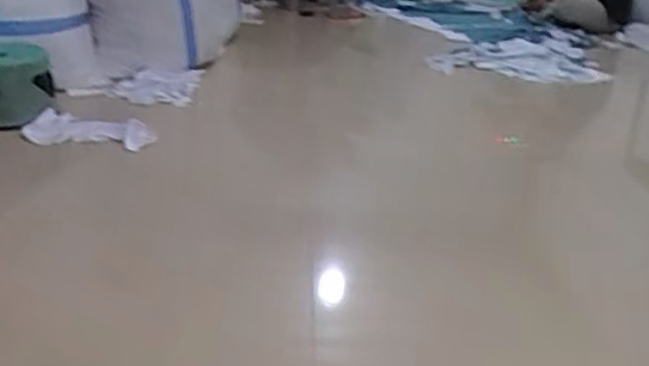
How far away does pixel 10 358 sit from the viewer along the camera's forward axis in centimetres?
122.7

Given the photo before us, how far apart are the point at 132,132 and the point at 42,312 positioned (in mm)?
515

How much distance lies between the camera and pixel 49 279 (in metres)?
1.279

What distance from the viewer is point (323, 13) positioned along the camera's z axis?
2872 millimetres

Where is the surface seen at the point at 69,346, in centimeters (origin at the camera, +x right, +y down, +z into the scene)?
(-44.9, 28.8, 121.8)

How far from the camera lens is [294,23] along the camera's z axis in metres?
2.908

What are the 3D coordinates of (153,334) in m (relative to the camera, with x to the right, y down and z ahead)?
(-0.301, 0.266, 1.208)

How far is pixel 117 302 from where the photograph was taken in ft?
4.087

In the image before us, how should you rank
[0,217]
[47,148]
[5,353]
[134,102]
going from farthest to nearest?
[134,102], [47,148], [0,217], [5,353]

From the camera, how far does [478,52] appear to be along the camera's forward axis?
273.0 cm

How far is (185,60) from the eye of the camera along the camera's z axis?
194.1cm

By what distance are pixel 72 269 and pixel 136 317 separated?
6.38 inches

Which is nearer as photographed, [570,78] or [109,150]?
[109,150]

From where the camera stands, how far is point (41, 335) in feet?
4.070

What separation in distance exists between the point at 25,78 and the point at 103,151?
240mm

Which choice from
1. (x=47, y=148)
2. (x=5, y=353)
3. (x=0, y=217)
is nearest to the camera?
(x=5, y=353)

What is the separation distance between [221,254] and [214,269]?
0.042 m

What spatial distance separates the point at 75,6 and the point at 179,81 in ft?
1.084

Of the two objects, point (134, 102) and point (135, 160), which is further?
point (134, 102)

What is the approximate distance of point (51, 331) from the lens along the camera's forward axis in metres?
1.240

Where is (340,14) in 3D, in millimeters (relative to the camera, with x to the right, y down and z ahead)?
(65, -691, 2811)

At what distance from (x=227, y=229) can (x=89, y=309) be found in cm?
37.7

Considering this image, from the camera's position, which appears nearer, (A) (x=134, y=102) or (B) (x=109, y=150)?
(B) (x=109, y=150)
